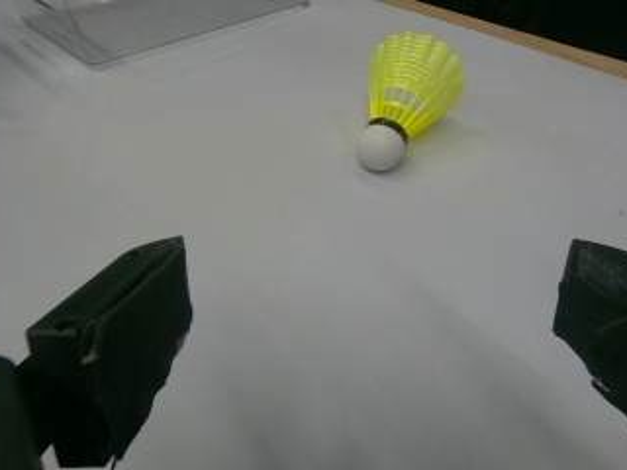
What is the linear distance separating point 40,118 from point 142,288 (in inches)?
11.69

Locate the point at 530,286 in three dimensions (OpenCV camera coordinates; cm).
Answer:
(10.0, 2.4, 19.3)

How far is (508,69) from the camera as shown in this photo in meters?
0.359

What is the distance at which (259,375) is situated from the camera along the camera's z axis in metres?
0.165

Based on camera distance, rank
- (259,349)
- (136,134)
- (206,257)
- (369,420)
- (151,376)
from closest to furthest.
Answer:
(151,376), (369,420), (259,349), (206,257), (136,134)

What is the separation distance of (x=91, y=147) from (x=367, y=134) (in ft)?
0.573

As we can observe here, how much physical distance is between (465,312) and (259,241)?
10.3cm

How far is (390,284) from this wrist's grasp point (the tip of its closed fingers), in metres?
0.088

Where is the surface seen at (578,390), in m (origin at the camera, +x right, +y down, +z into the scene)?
(0.101, 0.059, 0.157)

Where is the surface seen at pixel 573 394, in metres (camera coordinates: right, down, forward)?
(0.098, 0.060, 0.156)

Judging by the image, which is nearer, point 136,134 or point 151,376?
point 151,376

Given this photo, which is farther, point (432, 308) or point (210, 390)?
point (432, 308)

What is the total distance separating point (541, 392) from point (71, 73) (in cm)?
38.9

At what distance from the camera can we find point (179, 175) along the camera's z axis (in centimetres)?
25.3

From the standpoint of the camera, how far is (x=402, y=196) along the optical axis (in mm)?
239

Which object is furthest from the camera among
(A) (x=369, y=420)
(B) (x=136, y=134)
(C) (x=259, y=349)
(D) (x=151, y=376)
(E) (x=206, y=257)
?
(B) (x=136, y=134)

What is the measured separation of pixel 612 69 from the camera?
0.408 m

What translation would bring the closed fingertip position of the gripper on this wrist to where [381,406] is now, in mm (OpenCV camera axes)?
(12, 57, 43)

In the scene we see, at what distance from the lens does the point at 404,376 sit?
0.163m

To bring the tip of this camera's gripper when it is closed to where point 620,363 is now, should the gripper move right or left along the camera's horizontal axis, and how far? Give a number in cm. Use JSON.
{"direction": "right", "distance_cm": 4.0}

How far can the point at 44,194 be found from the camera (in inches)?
9.52

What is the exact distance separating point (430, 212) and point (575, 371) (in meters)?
0.101

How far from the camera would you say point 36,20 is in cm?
42.0

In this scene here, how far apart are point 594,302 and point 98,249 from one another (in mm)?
208

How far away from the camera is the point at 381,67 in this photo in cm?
26.3

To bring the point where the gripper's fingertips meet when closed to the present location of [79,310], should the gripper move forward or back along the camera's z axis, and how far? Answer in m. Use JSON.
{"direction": "back", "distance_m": 0.052}

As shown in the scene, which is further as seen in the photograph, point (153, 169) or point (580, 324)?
point (153, 169)
